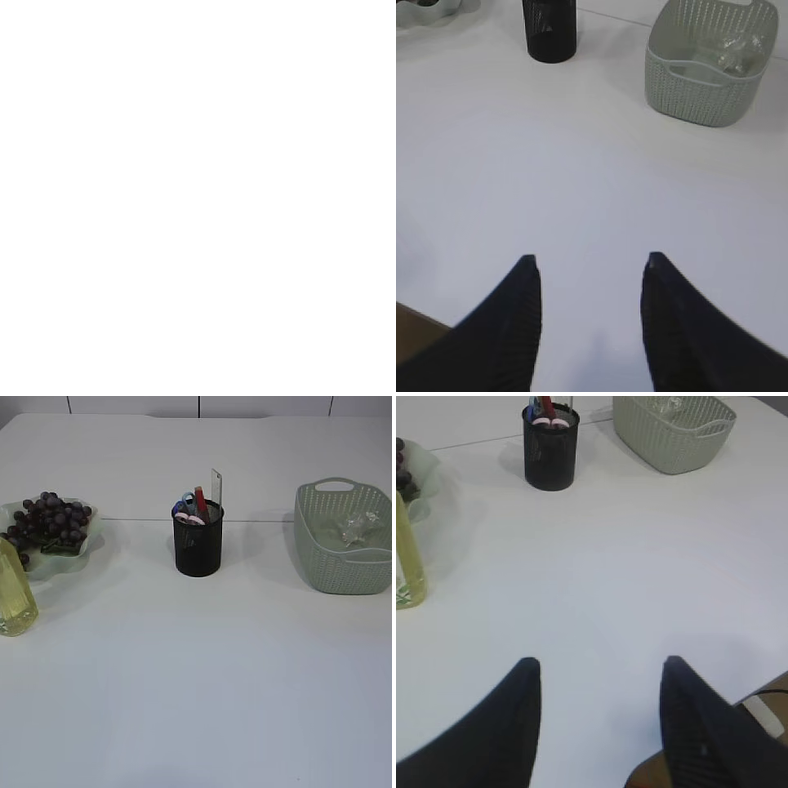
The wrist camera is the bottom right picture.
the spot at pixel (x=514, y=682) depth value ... 0.100 m.
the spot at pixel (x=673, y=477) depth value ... 0.692 m.
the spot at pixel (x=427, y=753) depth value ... 0.073 m.
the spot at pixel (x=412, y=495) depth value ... 0.571 m.
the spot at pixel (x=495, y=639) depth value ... 0.447 m.
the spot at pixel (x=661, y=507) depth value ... 0.634 m.
